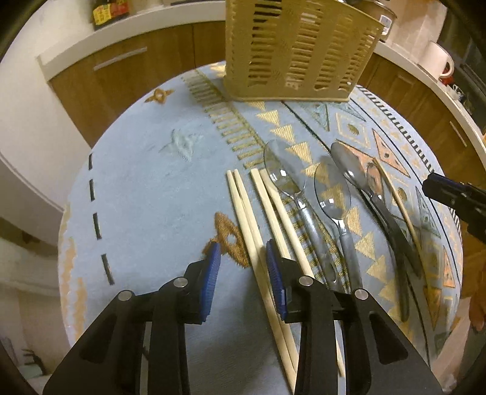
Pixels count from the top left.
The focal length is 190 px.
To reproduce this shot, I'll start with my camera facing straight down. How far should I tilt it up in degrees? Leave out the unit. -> 25
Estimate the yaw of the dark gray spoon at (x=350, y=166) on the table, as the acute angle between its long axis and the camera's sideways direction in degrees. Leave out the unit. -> 48
